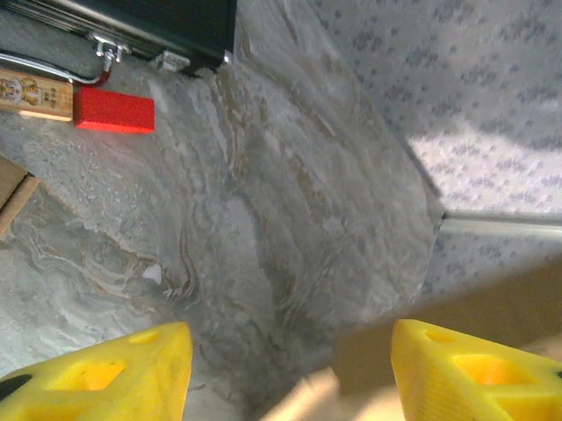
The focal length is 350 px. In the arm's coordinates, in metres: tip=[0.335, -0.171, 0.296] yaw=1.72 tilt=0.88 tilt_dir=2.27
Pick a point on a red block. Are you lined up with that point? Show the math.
Red block: at (113, 112)
Going straight down, the gripper lands at: (56, 245)
Gap right in the picture ≈ 0.037 m
Gap up in the picture ≈ 0.114 m
Picture right, in the arm's axes = (cos(yaw), sin(yaw)) = (cos(1.72), sin(1.72)) = (-0.149, 0.989)
Picture up, in the arm's axes = (-sin(yaw), cos(yaw)) = (-0.989, -0.149)
Move = gap right × picture right + gap up × picture up = 0.037 × (-0.149, 0.989) + 0.114 × (-0.989, -0.149) = (-0.118, 0.020) m
New position = tip + move = (0.335, -0.171) + (-0.118, 0.020) = (0.217, -0.151) m
Length of the move = √((-0.118)² + 0.020²) = 0.120 m
Lined up (within 0.02 m)? 0.120 ≥ 0.02, so no
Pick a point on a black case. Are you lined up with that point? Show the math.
Black case: at (158, 26)
Going straight down, the gripper lands at: (56, 245)
Gap right in the picture ≈ 0.061 m
Gap up in the picture ≈ 0.181 m
Picture right, in the arm's axes = (cos(yaw), sin(yaw)) = (cos(1.72), sin(1.72)) = (-0.149, 0.989)
Picture up, in the arm's axes = (-sin(yaw), cos(yaw)) = (-0.989, -0.149)
Move = gap right × picture right + gap up × picture up = 0.061 × (-0.149, 0.989) + 0.181 × (-0.989, -0.149) = (-0.188, 0.033) m
New position = tip + move = (0.335, -0.171) + (-0.188, 0.033) = (0.147, -0.138) m
Length of the move = √((-0.188)² + 0.033²) = 0.191 m
Lined up (within 0.02 m)? 0.191 ≥ 0.02, so no
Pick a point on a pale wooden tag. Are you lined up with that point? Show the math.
Pale wooden tag: at (31, 92)
Going straight down, the gripper lands at: (56, 245)
Gap right in the picture ≈ -0.018 m
Gap up in the picture ≈ 0.123 m
Picture right, in the arm's axes = (cos(yaw), sin(yaw)) = (cos(1.72), sin(1.72)) = (-0.149, 0.989)
Picture up, in the arm's axes = (-sin(yaw), cos(yaw)) = (-0.989, -0.149)
Move = gap right × picture right + gap up × picture up = -0.018 × (-0.149, 0.989) + 0.123 × (-0.989, -0.149) = (-0.119, -0.036) m
New position = tip + move = (0.335, -0.171) + (-0.119, -0.036) = (0.216, -0.207) m
Length of the move = √((-0.119)² + (-0.036)²) = 0.124 m
Lined up (within 0.02 m)? 0.124 ≥ 0.02, so no
